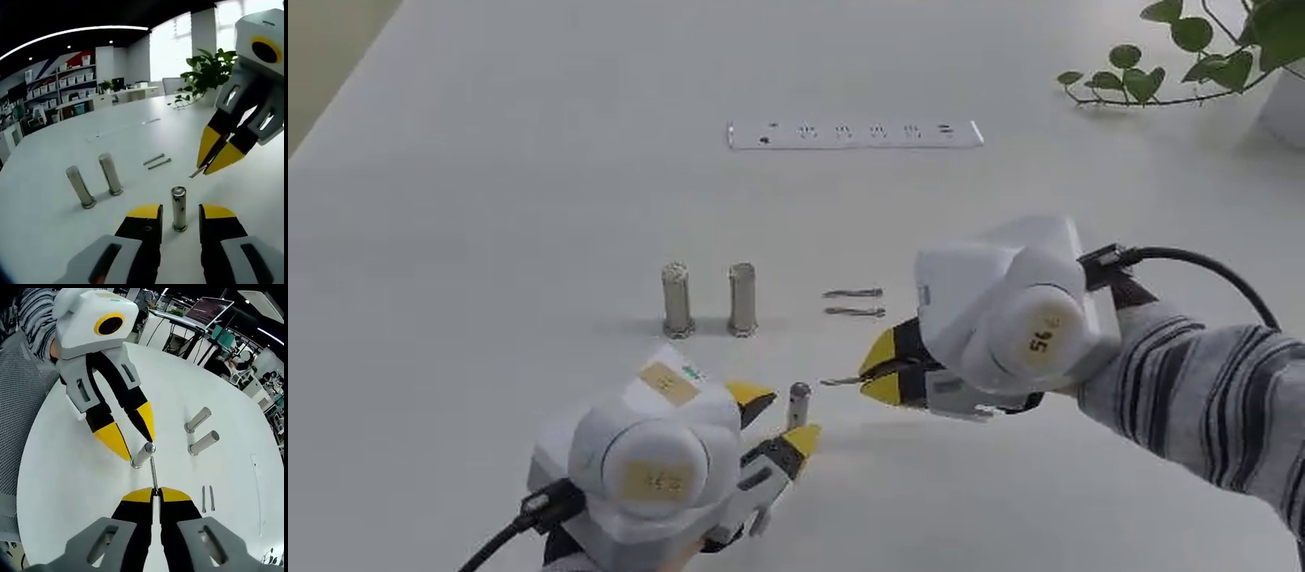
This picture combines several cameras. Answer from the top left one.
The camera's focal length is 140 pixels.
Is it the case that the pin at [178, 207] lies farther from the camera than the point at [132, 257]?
Yes
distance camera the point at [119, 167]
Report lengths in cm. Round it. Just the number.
28
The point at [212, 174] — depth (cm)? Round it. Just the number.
21
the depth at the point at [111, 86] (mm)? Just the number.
3188
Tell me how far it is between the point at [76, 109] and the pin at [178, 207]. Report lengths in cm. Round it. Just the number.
487
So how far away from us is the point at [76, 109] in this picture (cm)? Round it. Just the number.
428
